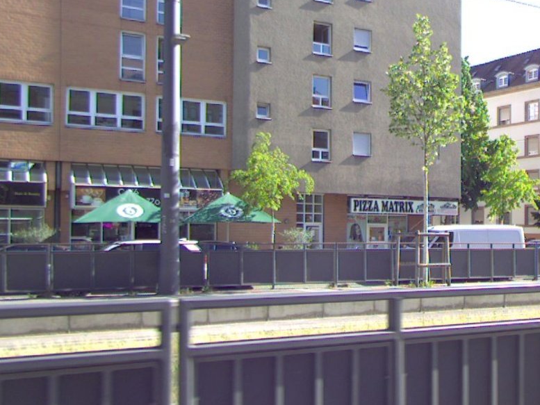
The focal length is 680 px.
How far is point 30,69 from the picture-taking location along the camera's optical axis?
3228 cm

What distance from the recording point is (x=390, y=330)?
360 inches

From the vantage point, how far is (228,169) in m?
29.2

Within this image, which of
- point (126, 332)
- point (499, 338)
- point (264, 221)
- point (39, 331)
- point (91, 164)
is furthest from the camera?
point (264, 221)

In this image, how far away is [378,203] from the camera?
3745 cm

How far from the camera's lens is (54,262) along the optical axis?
1356 centimetres

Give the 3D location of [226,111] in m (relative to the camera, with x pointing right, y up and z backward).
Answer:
(-1.99, 4.35, -35.19)

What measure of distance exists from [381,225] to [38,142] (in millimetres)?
18040

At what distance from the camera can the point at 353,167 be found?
121 ft

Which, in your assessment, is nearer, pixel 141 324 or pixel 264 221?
pixel 141 324

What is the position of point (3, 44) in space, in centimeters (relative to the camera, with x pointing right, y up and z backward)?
(-1111, 648, -3195)

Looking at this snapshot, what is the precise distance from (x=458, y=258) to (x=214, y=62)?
21.6 meters

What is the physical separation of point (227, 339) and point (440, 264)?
878cm

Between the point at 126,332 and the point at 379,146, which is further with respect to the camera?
the point at 379,146

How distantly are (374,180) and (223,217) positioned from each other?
8.31m

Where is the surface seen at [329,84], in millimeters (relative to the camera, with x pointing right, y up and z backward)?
(3256, 6016, -36465)

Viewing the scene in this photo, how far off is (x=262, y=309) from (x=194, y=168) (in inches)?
959

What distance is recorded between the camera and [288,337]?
8633 mm

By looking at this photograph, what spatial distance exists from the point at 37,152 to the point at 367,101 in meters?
16.4

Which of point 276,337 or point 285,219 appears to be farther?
point 285,219

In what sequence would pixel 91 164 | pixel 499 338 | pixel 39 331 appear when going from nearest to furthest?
pixel 499 338, pixel 39 331, pixel 91 164

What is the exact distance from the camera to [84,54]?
108ft

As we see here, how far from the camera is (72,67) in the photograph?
32.8 meters
